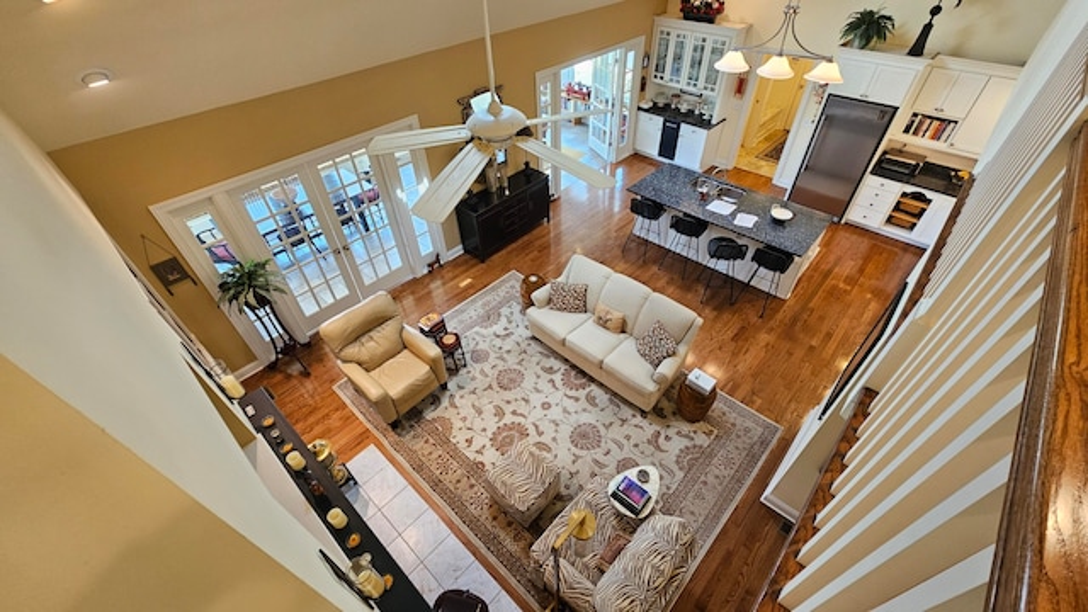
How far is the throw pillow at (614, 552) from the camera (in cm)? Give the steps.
Opposite edges: (628, 534), (599, 571)
True span ≈ 33.5 cm
Apparent span = √((628 − 599)² + (571 − 534)²) = 47 px
Focal length ≈ 440 px
Distance = focal length × true span ÷ apparent span = 440 × 33.5 ÷ 47 = 313.6 cm
